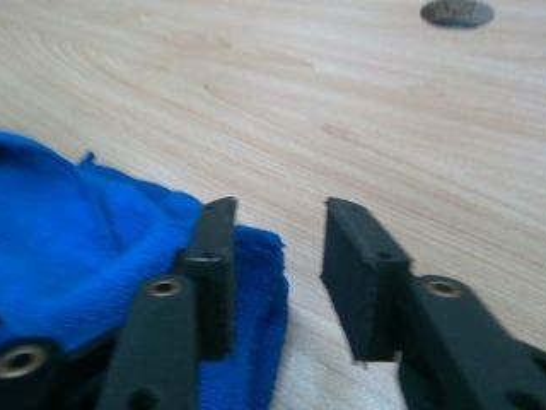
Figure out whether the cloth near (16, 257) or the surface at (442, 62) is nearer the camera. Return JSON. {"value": "cloth near (16, 257)"}
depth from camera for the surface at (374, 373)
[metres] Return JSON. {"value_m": 0.134}
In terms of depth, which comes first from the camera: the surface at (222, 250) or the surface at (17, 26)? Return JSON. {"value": "surface at (222, 250)"}
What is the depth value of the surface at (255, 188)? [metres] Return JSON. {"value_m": 0.191}
